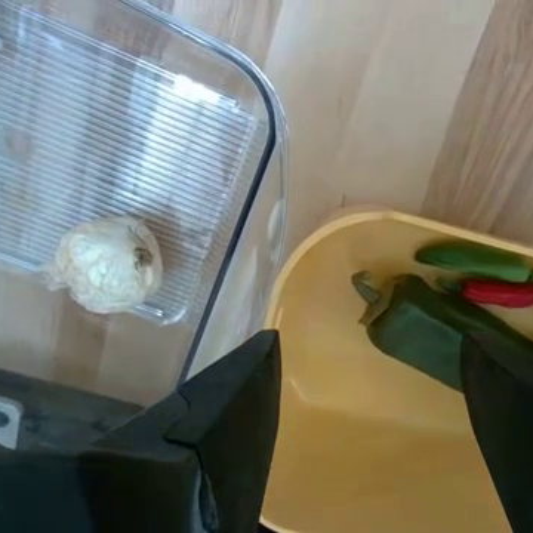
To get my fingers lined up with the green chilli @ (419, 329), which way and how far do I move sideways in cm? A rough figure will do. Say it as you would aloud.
Right three centimetres

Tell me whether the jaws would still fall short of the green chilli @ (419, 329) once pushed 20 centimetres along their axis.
No

